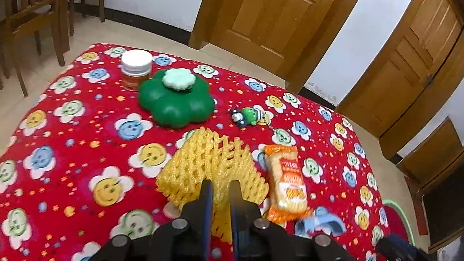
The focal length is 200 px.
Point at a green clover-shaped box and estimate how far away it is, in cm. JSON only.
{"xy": [173, 109], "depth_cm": 20.8}
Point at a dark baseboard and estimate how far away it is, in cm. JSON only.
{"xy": [167, 31], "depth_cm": 144.8}
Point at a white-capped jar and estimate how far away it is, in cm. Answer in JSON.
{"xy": [135, 61], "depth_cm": 21.0}
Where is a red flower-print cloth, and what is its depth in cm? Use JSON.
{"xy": [55, 172], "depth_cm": 13.3}
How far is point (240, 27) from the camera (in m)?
1.464
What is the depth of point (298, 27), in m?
1.306
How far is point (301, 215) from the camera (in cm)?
17.8
